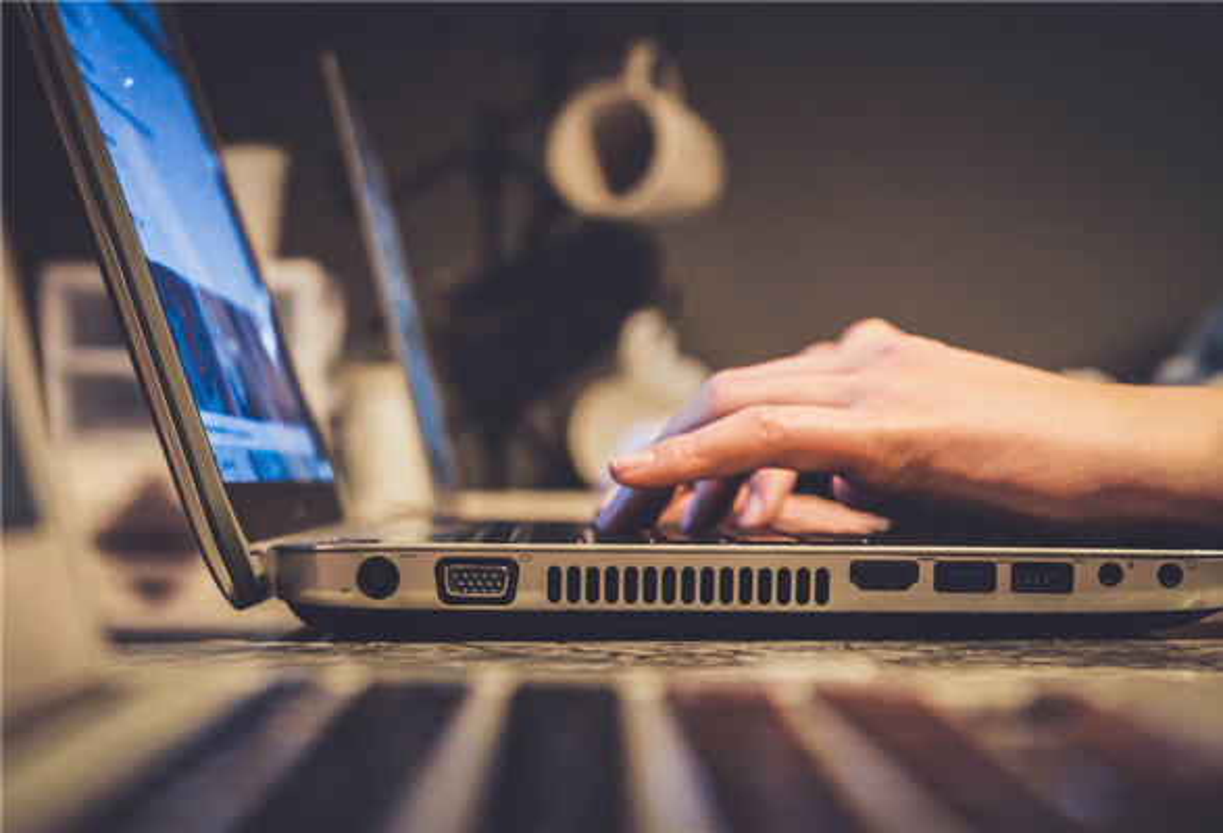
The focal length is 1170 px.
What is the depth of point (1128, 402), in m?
0.268
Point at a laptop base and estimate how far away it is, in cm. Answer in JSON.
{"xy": [728, 623], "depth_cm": 23.3}
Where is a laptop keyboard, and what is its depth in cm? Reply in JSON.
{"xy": [596, 536], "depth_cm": 28.5}
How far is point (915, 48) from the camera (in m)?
0.890
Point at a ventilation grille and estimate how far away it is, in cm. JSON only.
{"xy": [688, 586], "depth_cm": 22.8}
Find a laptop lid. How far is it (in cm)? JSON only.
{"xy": [392, 278], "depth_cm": 62.2}
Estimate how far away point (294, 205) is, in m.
0.912
